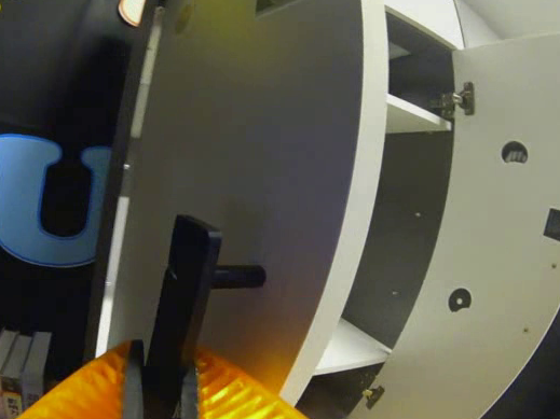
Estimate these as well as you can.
**Please tell me the depth of the spot at pixel (53, 399) as seen from the camera.
Options: 0.8 in | 3.0 in | 1.6 in**
3.0 in

**I'd like to know the distance between the spot at pixel (229, 350) and the spot at pixel (306, 351).
Options: 0.8 in | 1.8 in**
1.8 in

**Guess how far the spot at pixel (199, 109) is from the lens.
Options: 8.1 in | 4.6 in**
8.1 in

**depth of the spot at pixel (123, 339)
Options: 10.8 in | 6.2 in | 3.6 in**
10.8 in

**What's the distance to the spot at pixel (229, 350) from the camera position?
Options: 3.9 in | 5.9 in**
5.9 in

